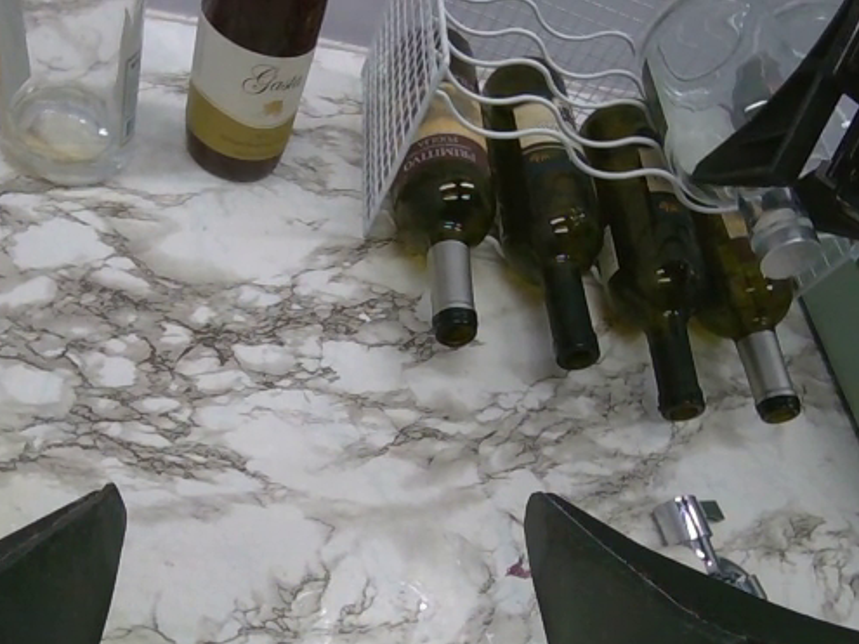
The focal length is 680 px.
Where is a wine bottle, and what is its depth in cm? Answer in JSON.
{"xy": [254, 44], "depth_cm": 40.7}
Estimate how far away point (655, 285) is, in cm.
50.6
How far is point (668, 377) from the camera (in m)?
0.485
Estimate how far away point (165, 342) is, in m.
0.415
